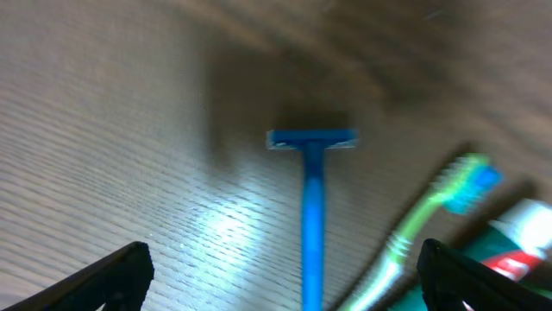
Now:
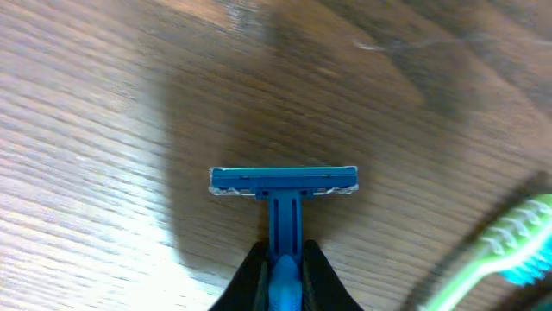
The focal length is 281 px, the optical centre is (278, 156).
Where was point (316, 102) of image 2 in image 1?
[325, 96]
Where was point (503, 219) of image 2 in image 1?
[443, 170]
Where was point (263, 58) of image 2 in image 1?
[296, 73]
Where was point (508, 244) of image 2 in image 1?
[446, 183]
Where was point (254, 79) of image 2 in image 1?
[291, 84]
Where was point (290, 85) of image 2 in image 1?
[310, 88]
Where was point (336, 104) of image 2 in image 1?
[336, 98]
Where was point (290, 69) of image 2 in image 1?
[310, 79]
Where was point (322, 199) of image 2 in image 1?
[329, 155]
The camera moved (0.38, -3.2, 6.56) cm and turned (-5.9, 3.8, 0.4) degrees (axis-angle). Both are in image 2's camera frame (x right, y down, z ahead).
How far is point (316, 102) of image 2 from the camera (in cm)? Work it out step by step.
Match in image 1: (325, 96)
Lens distortion: small
With the camera's turn undone = (325, 96) rotated by (5.9, -3.8, -0.4) degrees = (307, 65)
Shift in y = 65 - 102 = -37 px
Pixels from centre = 65 - 156 = -91 px
Depth = (focal length * move down - pixels from centre * move ahead) / shift = (281 * (-3.2) - (-91) * 6.56) / (-37) = (-899.2 - (-596.96)) / (-37) = -302.24 / (-37) = 8.2 cm
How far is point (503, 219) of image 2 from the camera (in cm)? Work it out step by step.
Match in image 1: (443, 170)
Lens distortion: small
With the camera's turn undone = (443, 170) rotated by (5.9, -3.8, -0.4) degrees = (419, 140)
Shift in x = 419 - 503 = -84 px
Pixels from centre = 419 - 278 = 141 px
Depth = (focal length * move right - pixels from centre * move ahead) / shift = (281 * 0.38 - 141 * 6.56) / (-84) = (106.78 - 924.96) / (-84) = -818.18 / (-84) = 9.7 cm
